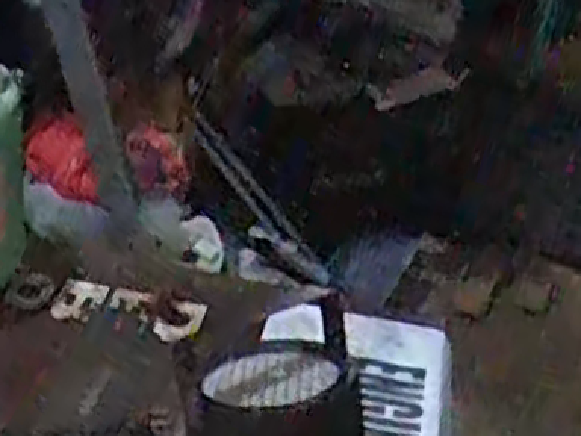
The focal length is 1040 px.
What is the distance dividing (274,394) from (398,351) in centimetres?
25.8

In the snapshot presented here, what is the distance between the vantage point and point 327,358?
0.688m

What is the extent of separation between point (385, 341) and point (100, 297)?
0.249 m

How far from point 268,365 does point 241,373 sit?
2.3 centimetres

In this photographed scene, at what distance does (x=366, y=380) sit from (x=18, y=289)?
29.4 cm

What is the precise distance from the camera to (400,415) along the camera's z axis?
31.29 inches

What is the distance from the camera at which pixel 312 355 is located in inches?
27.26

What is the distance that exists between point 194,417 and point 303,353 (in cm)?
9.4

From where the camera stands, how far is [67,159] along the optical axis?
225.3cm

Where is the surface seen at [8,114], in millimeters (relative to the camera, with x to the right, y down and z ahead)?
(-219, -80, 803)

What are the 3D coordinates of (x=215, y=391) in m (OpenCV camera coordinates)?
(-0.047, 0.109, 0.647)

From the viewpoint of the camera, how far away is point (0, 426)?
28.79 inches

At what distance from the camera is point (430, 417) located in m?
0.774

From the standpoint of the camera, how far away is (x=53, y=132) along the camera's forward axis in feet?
7.486

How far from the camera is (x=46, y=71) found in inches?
81.65

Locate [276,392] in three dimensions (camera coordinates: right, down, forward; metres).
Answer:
(-0.009, 0.110, 0.646)
